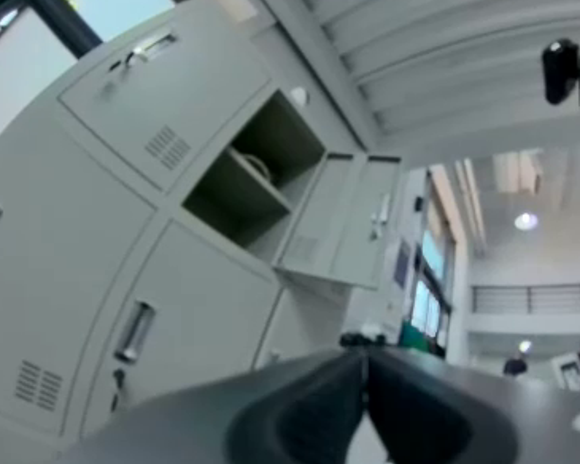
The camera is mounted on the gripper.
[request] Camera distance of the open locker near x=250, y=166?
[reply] 65 cm
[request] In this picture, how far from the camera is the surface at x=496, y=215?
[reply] 415 cm
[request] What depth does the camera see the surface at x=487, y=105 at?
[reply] 113 cm
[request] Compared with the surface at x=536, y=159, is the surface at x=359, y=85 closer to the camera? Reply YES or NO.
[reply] YES
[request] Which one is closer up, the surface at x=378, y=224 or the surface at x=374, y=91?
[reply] the surface at x=378, y=224
